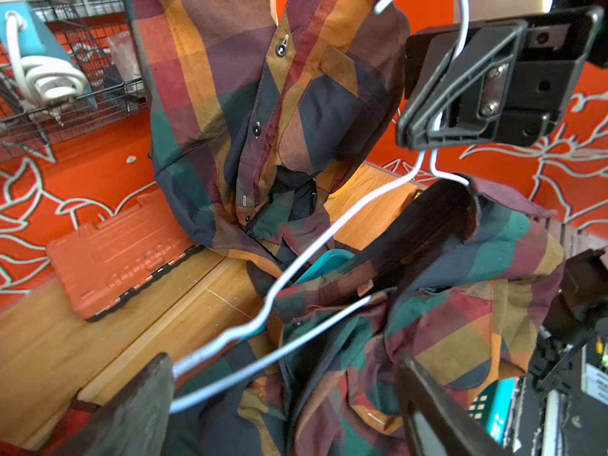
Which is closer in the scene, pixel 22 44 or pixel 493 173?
pixel 22 44

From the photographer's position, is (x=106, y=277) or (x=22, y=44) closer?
(x=22, y=44)

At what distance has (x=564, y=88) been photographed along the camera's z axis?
0.157 m

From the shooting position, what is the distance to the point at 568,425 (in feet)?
1.239

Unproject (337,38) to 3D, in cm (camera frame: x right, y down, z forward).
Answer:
(3.3, -18.0, 25.7)

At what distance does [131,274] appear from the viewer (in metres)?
0.432

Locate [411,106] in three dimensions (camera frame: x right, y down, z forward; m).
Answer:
(0.064, -0.068, 0.155)

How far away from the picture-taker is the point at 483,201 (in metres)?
0.214

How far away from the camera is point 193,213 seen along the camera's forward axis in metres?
0.394

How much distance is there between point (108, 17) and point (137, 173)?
27.2cm

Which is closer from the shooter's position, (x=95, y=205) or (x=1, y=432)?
(x=1, y=432)

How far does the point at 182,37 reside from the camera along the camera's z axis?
290mm

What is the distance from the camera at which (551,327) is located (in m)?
0.429

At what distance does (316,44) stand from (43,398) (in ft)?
1.897

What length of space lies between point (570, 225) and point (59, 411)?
1.029m

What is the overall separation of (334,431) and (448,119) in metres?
0.275

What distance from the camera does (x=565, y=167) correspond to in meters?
0.588
